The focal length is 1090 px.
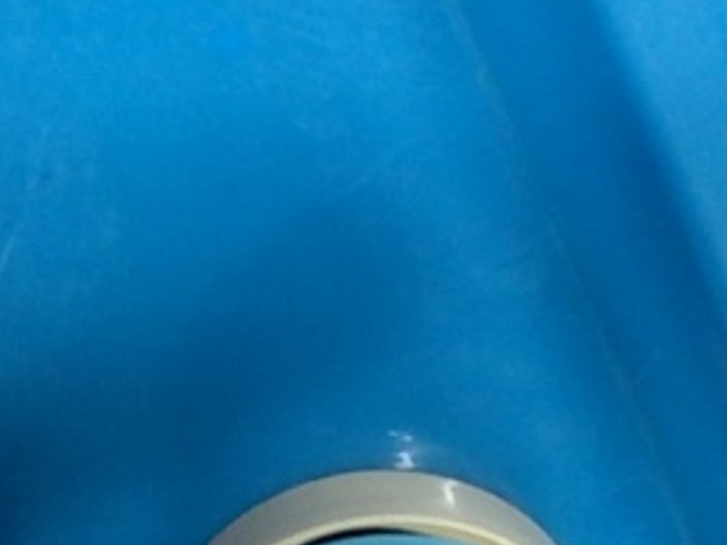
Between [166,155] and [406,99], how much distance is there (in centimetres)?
3.2

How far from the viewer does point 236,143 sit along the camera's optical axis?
139 mm

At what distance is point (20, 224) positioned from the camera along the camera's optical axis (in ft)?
0.457

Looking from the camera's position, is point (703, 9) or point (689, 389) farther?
point (689, 389)

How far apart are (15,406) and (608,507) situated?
0.084 metres

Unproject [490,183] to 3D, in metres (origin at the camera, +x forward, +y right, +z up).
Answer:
(0.143, 0.017, 0.012)

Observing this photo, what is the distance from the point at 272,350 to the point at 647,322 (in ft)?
0.162

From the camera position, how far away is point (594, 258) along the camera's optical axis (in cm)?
14.0

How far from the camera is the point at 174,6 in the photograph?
0.134m

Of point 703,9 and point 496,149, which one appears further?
point 496,149

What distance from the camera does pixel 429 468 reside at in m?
0.153

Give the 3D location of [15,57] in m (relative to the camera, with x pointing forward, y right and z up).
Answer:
(0.134, -0.043, 0.027)

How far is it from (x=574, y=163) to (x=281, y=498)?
0.061 meters

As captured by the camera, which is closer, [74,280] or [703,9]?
[703,9]

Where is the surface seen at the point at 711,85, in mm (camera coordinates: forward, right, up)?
(112, 36, 20)

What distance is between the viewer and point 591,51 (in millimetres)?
115

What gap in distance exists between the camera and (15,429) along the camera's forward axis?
14.7 centimetres

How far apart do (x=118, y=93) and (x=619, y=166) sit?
0.062 meters

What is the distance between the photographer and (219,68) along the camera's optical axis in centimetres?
13.6

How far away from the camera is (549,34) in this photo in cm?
12.1
